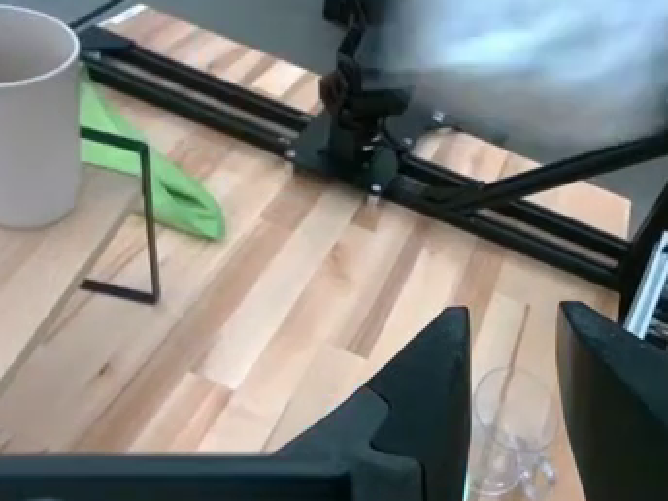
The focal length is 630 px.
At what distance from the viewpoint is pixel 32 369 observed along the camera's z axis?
1.811 feet

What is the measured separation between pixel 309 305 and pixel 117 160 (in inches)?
8.68

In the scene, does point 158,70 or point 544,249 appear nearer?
point 544,249

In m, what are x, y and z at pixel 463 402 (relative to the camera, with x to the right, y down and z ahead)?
(0.017, 0.020, 0.080)

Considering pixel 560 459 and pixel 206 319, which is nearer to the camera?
pixel 560 459

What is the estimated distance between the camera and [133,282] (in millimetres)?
622

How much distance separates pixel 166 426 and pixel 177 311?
0.11 meters

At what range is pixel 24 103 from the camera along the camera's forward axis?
37.7 centimetres

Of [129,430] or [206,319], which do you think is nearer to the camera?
[129,430]

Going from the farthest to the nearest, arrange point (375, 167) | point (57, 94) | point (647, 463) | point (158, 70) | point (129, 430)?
point (158, 70)
point (375, 167)
point (129, 430)
point (57, 94)
point (647, 463)

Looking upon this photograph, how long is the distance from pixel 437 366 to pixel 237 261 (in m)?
0.58

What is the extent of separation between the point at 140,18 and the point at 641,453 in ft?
3.18

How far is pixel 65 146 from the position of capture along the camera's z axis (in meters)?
0.42

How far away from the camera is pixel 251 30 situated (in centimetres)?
246.3

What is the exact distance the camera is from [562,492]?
0.52m

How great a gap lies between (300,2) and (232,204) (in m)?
2.21

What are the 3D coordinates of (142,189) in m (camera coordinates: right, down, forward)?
(-0.139, -0.047, 0.502)

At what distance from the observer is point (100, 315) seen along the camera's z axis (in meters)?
0.59

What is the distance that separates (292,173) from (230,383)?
282 mm

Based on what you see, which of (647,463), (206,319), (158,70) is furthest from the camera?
(158,70)

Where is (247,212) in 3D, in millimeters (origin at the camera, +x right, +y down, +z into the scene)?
(-88, -41, 700)

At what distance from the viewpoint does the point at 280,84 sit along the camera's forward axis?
87.1cm

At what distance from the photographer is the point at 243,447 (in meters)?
0.52
